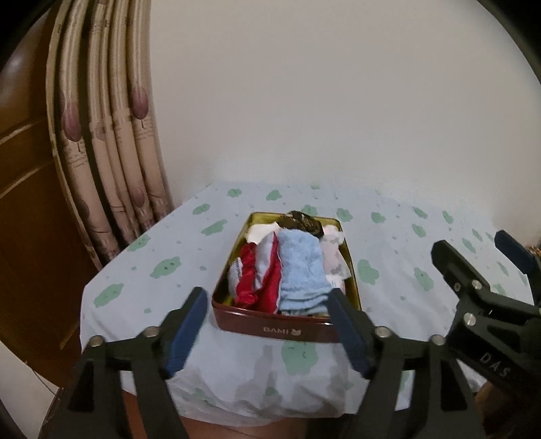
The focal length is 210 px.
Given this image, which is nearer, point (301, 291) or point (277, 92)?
point (301, 291)

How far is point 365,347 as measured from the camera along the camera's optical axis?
63 mm

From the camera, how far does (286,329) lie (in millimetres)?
217

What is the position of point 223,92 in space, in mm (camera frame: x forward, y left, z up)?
(552, 143, 456)

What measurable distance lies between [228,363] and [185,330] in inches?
6.57

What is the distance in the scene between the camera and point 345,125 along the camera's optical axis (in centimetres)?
52.6

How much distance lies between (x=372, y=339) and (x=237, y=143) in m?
0.69

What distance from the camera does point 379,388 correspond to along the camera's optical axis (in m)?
0.04

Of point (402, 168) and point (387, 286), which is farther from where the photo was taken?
point (402, 168)

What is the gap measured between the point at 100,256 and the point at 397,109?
109.8 cm

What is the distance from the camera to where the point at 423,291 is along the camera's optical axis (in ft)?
0.90

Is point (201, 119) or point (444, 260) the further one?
point (201, 119)

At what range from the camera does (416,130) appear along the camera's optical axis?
0.45 meters

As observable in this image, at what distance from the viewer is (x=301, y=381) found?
180 mm

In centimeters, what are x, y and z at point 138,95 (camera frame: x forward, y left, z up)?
(53.5, 48.3, 51.3)

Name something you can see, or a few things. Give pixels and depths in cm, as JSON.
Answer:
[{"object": "table", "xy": [389, 257], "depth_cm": 36.2}, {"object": "light blue towel", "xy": [301, 274], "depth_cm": 23.8}, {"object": "red tin", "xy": [286, 329], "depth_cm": 21.8}]

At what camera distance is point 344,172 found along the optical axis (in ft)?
2.00

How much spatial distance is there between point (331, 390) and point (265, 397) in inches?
2.80
